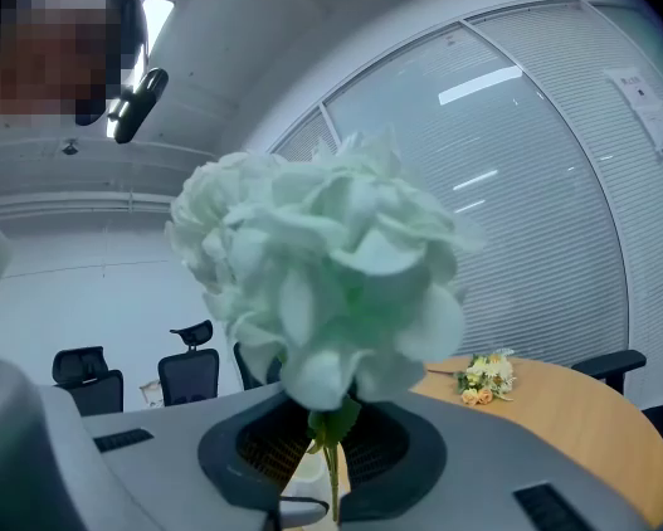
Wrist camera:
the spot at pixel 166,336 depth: 168.2 cm.
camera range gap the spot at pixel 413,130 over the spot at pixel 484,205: 16.2 cm.
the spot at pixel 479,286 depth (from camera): 68.1 cm.
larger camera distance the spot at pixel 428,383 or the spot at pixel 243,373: The spot at pixel 243,373.
